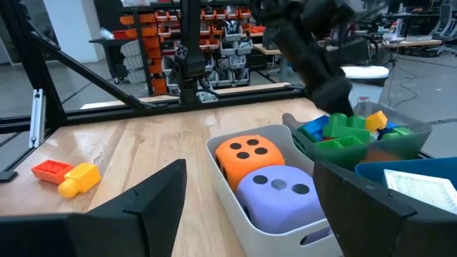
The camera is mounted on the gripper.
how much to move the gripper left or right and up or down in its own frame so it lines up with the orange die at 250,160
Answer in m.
0.015 to the right, 0.083 down
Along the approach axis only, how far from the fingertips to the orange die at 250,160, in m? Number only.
0.163
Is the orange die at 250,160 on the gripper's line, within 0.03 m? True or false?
false
